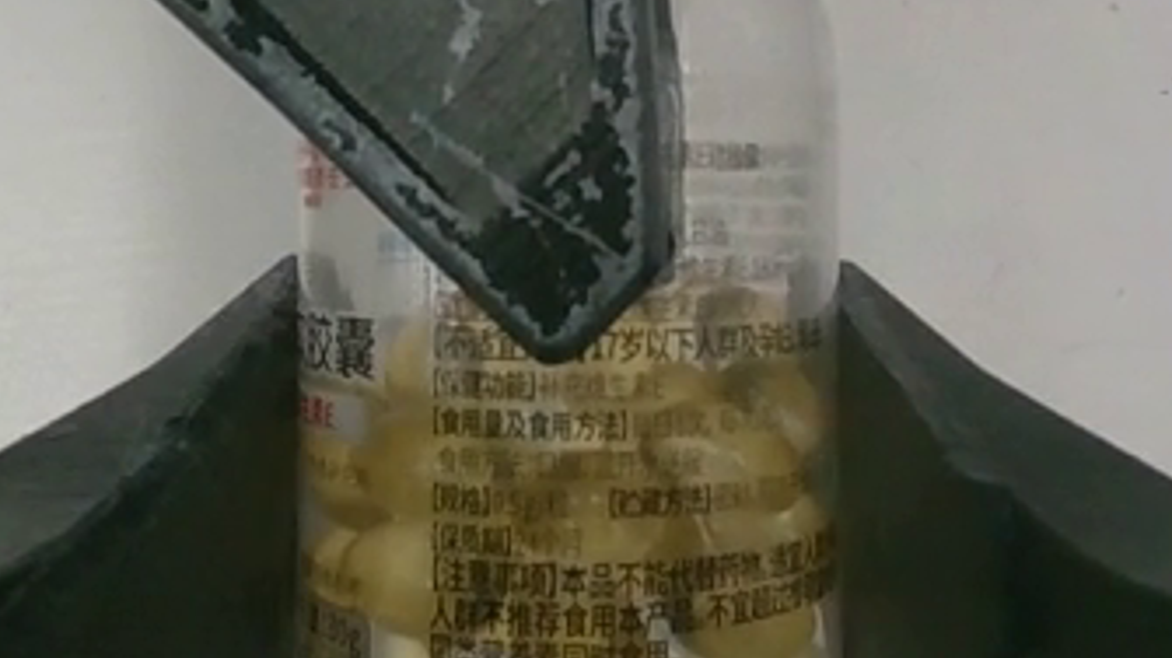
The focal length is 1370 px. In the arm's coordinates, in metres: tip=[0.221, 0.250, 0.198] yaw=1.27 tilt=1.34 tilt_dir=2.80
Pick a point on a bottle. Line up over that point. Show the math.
Bottle: pixel (568, 565)
Spot straight below the gripper: (572, 289)
Gap right in the image ≈ -0.004 m
Gap up in the image ≈ -0.033 m
Image right, in the arm's axes = (cos(yaw), sin(yaw)) = (cos(1.27), sin(1.27)) = (0.296, 0.955)
Image up, in the arm's axes = (-sin(yaw), cos(yaw)) = (-0.955, 0.296)
Move = gap right × image right + gap up × image up = -0.004 × (0.296, 0.955) + (-0.033) × (-0.955, 0.296) = (0.030, -0.014) m
Goal = tip + move = (0.221, 0.250) + (0.030, -0.014) = (0.251, 0.236) m
Length of the move = √(0.030² + (-0.014)²) = 0.033 m
Lined up to begin with (within 0.02 m)? 0.033 ≥ 0.02, so no
